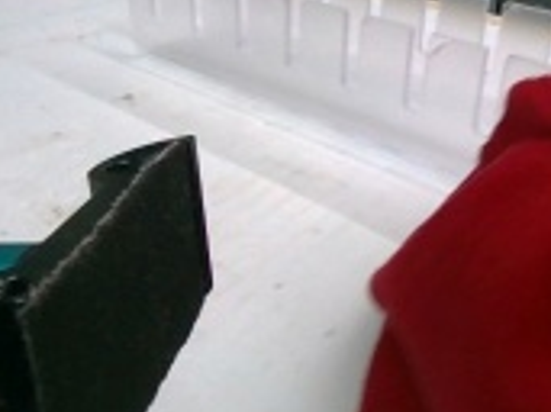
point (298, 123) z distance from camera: 374 mm
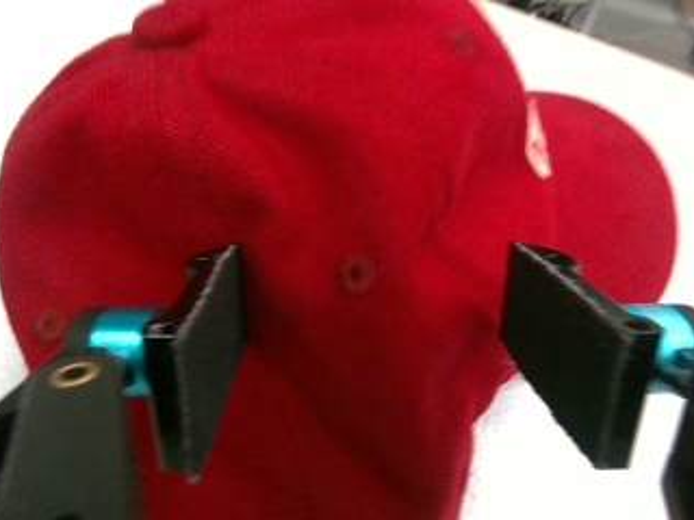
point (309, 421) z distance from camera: 108 mm
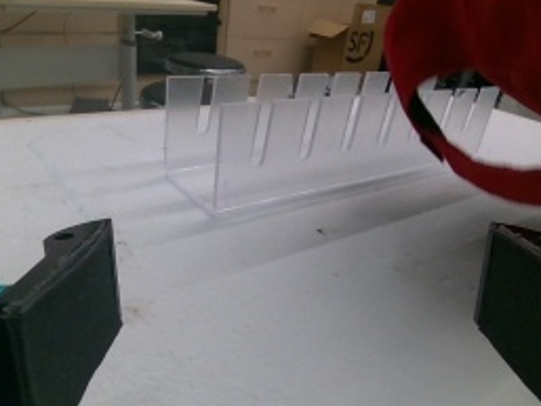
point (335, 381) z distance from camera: 173 mm
